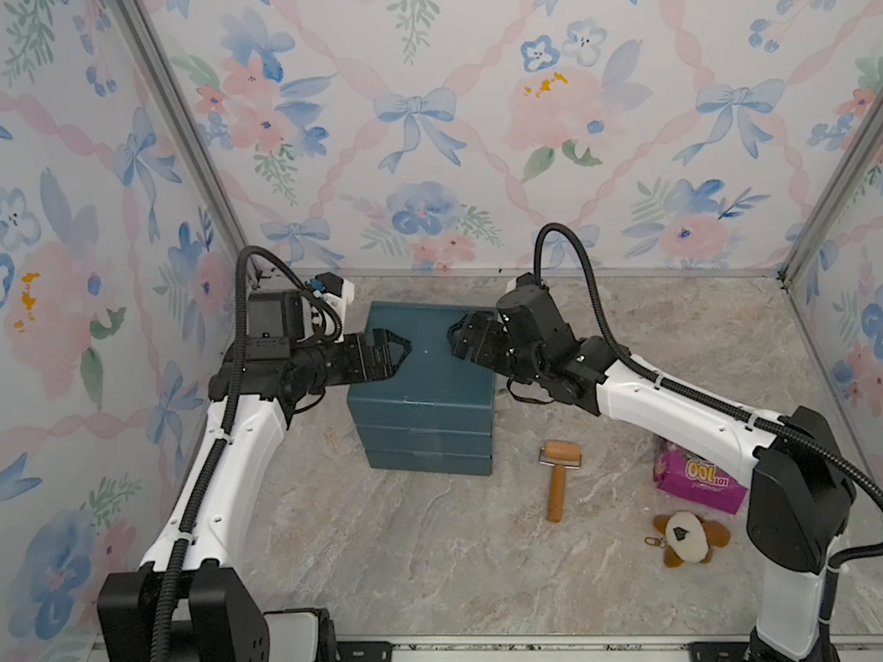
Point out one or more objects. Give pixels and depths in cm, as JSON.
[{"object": "brown plush dog toy", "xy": [688, 539], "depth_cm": 84.2}]
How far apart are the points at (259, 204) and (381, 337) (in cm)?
58.8
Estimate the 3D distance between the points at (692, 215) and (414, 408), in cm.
73.5
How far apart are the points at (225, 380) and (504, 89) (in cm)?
67.6
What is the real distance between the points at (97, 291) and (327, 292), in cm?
33.4
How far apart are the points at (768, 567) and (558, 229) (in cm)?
42.9
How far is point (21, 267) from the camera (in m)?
0.635
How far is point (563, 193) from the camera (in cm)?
112.4
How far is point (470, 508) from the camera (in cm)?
90.8
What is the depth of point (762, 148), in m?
1.046
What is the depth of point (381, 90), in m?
0.957
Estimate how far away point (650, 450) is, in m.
0.974
